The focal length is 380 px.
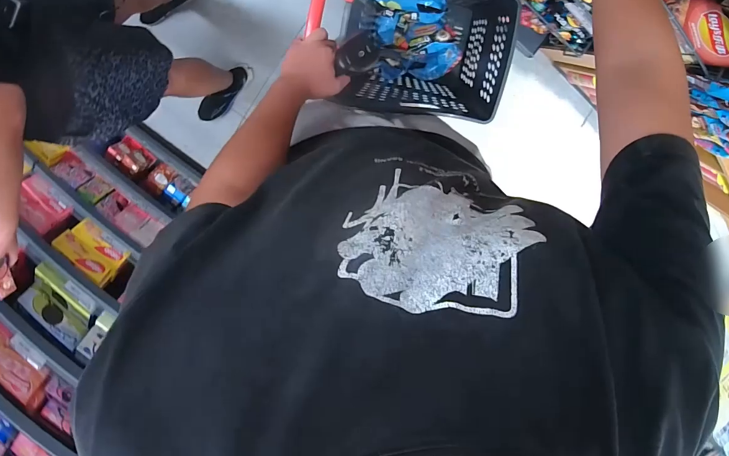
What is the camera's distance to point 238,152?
1.439ft

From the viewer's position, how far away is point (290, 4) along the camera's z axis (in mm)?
1192

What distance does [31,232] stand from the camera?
754mm

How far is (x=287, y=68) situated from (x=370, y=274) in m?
0.447

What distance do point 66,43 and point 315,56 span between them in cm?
47.9

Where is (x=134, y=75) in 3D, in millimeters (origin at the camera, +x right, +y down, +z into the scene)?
(-530, -337, 711)

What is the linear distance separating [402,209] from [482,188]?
6.59 inches

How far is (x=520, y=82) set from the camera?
1628 mm

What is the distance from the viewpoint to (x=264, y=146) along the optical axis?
0.450 m

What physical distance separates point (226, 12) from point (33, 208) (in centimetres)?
100.6

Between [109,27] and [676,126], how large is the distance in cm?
95.4

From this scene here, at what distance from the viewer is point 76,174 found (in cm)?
109.5

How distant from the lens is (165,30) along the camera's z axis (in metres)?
1.292

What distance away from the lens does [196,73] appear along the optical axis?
1.087 meters

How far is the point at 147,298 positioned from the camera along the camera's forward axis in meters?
0.229

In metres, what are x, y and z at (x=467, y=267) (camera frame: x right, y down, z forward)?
(0.071, 0.028, 0.256)

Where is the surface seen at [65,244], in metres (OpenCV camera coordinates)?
(-0.871, 0.080, 0.870)
